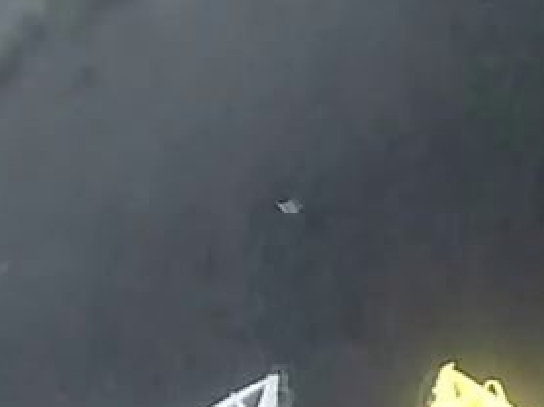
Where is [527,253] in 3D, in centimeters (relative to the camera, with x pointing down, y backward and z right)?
(1.3, -22.8, 6.7)

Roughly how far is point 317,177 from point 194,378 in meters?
0.075

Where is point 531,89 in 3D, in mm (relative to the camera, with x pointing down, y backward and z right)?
(-35, -263, 78)

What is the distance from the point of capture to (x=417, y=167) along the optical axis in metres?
0.269

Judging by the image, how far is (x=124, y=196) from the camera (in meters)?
0.339

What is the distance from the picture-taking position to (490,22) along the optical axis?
29.0 cm

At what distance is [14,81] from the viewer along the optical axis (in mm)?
439

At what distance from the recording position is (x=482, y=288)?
22.9 centimetres

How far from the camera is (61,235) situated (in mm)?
345

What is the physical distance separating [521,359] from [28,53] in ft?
1.039

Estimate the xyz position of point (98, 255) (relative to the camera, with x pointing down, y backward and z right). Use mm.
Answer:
(19, -326, -61)

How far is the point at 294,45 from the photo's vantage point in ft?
1.113

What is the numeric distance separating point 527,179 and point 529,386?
0.210 feet

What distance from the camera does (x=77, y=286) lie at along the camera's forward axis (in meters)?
0.322

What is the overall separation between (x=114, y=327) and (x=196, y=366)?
0.043m

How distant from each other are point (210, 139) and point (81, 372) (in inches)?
3.75

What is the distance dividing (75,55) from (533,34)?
227mm

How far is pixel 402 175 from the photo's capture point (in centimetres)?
26.9
